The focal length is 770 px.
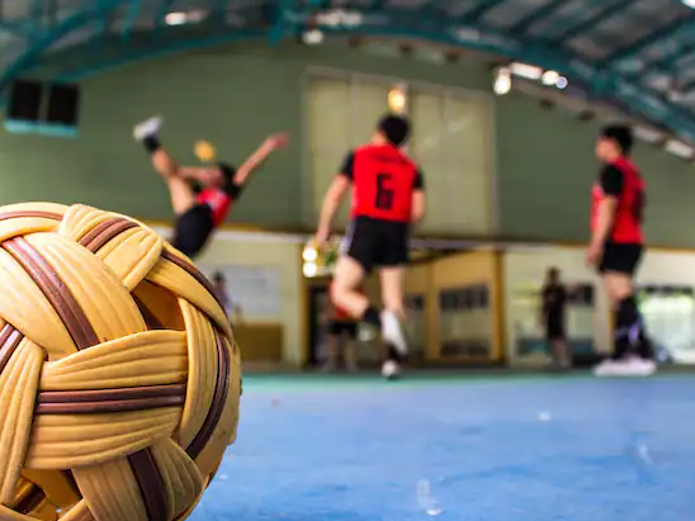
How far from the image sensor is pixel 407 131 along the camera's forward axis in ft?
19.3

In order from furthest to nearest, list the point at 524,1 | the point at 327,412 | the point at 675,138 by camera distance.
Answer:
the point at 675,138 → the point at 524,1 → the point at 327,412

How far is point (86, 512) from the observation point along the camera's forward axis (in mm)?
886

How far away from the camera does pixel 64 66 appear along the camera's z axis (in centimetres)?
1495

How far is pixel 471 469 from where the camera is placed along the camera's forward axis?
1832 millimetres

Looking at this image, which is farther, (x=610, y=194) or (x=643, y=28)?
(x=643, y=28)

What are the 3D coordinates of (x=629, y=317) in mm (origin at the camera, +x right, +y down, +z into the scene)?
(2416, 489, 6584)

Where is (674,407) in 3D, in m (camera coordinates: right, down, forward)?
(1.49, 0.67, 3.51)

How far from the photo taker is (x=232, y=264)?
1584 cm

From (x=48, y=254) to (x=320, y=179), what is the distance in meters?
16.2

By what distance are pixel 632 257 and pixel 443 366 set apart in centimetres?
884

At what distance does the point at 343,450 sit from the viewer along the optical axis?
87.1 inches

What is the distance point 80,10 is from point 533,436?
12.3 m

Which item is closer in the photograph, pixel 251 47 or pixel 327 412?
pixel 327 412

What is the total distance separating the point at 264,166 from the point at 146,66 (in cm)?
307

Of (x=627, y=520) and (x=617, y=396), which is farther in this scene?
(x=617, y=396)

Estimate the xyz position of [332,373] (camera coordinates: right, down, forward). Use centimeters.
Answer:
(-21, 162, 1108)

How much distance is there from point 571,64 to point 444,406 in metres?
15.5

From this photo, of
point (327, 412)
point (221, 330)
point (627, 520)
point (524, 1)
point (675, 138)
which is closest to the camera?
point (221, 330)

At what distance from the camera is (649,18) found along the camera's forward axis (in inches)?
639

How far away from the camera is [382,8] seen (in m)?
16.3

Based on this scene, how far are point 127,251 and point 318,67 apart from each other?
16826mm

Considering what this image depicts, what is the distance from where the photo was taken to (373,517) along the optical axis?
1335mm
